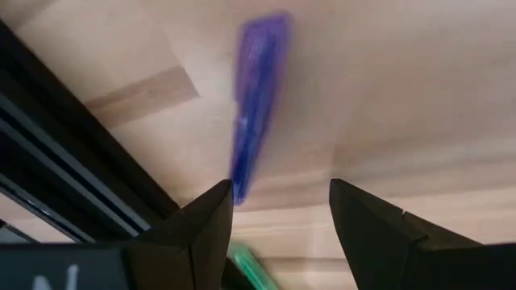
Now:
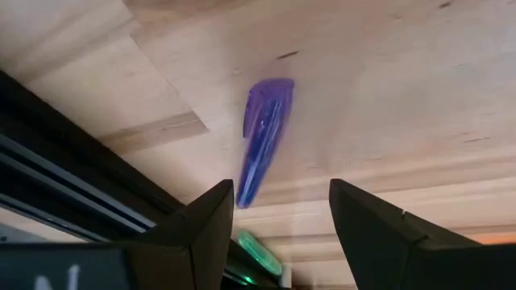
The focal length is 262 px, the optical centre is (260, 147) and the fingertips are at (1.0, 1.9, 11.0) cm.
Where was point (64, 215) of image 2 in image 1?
[56, 207]
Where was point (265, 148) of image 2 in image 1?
[259, 117]
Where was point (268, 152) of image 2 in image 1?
[261, 123]
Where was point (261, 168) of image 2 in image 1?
[254, 147]
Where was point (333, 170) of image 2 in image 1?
[335, 162]
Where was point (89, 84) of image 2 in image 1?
[75, 29]
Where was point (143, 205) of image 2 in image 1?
[133, 197]
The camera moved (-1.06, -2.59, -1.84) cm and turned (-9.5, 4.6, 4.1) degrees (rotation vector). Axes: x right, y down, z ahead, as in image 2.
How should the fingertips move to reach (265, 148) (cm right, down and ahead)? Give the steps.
In image 1: (259, 117)
Lens distortion: small
With the camera's turn undone = (259, 117) rotated by (9.5, -4.6, -4.1) degrees = (234, 72)
Parallax in y = 72 − 148 = -76 px
Pixels from centre = 72 − 147 = -75 px
Depth = (focal length × move down − pixels from centre × move ahead) ÷ parallax = (262 × (-2.59) − (-75) × (-1.84)) ÷ (-76) = (-678.58 − 138) ÷ (-76) = -816.58 ÷ (-76) = 10.7 cm
Right of the camera = (x − centre x) × depth ÷ focal length = (265 − 260) × 10.7 ÷ 262 = 0.2 cm
Down from the camera = (y − centre y) × depth ÷ focal length = (148 − 147) × 10.7 ÷ 262 = 0.0 cm
Offset = (right, down, depth) − fingertips = (0.2, 0.0, 10.7) − (1.0, 1.9, 11.0) = (-0.8, -1.9, -0.3) cm
Would the fingertips close on that exact spot? maybe
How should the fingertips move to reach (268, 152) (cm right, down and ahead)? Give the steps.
In image 1: (261, 123)
Lens distortion: small
With the camera's turn undone = (261, 123) rotated by (9.5, -4.6, -4.1) degrees = (236, 79)
Parallax in y = 79 − 152 = -73 px
Pixels from centre = 79 − 147 = -68 px
Depth = (focal length × move down − pixels from centre × move ahead) ÷ parallax = (262 × (-2.59) − (-68) × (-1.84)) ÷ (-73) = (-678.58 − 125.12) ÷ (-73) = -803.7 ÷ (-73) = 11.0 cm
Right of the camera = (x − centre x) × depth ÷ focal length = (268 − 260) × 11.0 ÷ 262 = 0.3 cm
Down from the camera = (y − centre y) × depth ÷ focal length = (152 − 147) × 11.0 ÷ 262 = 0.2 cm
Offset = (right, down, depth) − fingertips = (0.3, 0.2, 11.0) − (1.0, 1.9, 11.0) = (-0.7, -1.7, 0.0) cm
Would the fingertips close on that exact spot? maybe
